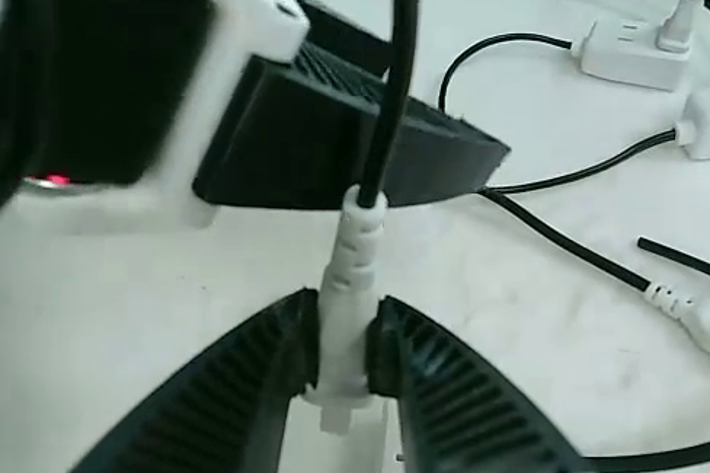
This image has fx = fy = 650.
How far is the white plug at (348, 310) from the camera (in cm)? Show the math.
Real size: about 1.1 cm
Opposite edges: (317, 306), (376, 314)
Apparent size = sqrt((376 - 317)^2 + (314 - 306)^2) = 60 px
Depth = focal length * real size / apparent size = 650 * 1.1 / 60 = 11.9 cm
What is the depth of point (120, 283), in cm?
27.4
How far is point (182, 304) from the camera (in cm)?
26.3
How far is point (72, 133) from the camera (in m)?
0.083
